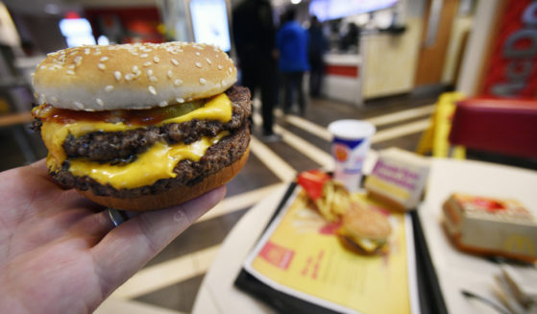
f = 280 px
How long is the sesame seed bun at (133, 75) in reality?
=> 9.6 cm.
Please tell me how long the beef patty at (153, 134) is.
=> 9.3 cm.
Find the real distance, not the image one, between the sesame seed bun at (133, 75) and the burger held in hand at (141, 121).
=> 2.3 cm.
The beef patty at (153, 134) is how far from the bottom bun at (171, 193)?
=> 3.1 cm.
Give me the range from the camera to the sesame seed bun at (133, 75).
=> 12.7 cm.
